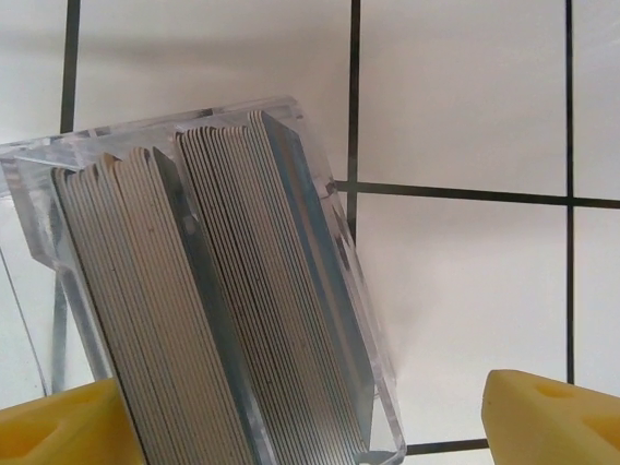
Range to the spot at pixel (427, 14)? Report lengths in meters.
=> About 0.175 m.
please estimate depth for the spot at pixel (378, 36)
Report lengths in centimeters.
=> 16.9 cm or so.
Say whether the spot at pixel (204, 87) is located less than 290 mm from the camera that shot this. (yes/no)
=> yes
